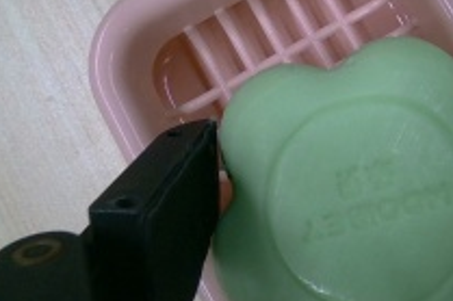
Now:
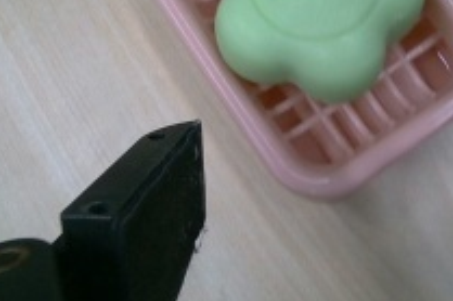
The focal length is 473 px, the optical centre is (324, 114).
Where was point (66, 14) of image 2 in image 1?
[20, 123]
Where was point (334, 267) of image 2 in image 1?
out of view
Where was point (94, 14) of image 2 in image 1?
[57, 127]
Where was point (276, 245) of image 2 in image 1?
out of view
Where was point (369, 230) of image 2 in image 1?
out of view
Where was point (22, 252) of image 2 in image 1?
on the gripper
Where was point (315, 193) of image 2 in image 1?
out of view
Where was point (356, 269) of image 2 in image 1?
out of view
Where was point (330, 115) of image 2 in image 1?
out of view
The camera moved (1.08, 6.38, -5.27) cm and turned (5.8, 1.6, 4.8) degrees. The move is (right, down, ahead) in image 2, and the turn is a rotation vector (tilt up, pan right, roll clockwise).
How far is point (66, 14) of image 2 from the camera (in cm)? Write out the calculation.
Match in image 1: (20, 123)
Lens distortion: small
Corrected for the turn = (20, 123) rotated by (-5.8, -1.6, -4.8) degrees = (2, 199)
Parallax in y = 199 - 14 = 185 px
Pixels from centre = 199 - 114 = 85 px
Depth = (focal length * move down - pixels from centre * move ahead) / parallax = (473 * 6.38 - 85 * (-5.27)) / 185 = (3017.74 - (-447.95)) / 185 = 3465.69 / 185 = 18.7 cm
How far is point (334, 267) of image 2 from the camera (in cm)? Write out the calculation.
Match in image 1: out of view, so can't triangulate
Depth ~ 17.4 cm
